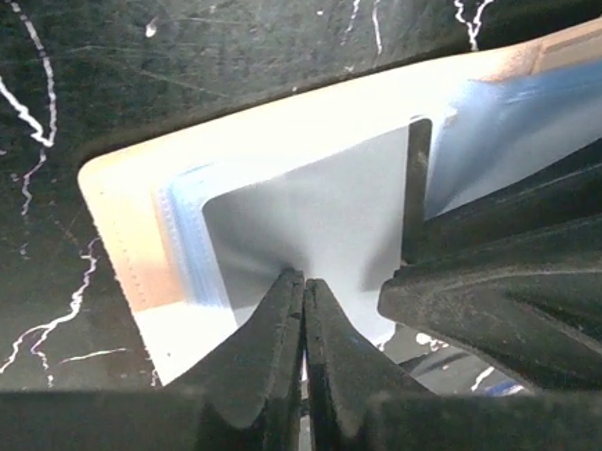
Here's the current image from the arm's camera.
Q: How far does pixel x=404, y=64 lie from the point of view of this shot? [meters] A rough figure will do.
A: 0.13 meters
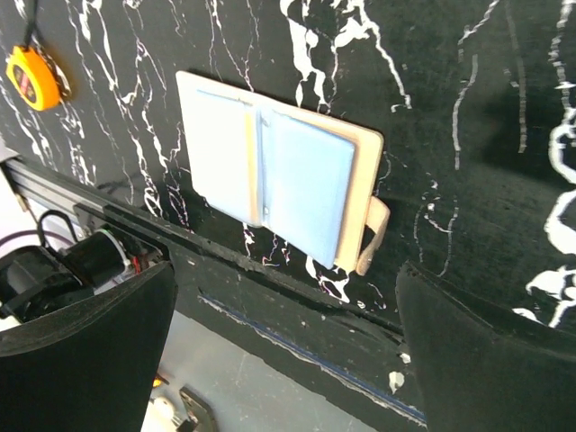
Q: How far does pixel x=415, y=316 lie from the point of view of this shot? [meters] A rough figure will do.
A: 0.13 meters
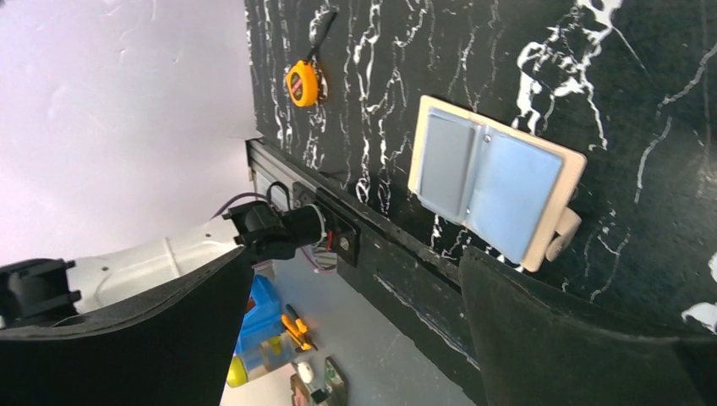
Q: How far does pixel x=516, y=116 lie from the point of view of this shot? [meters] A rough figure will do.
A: 0.28 meters
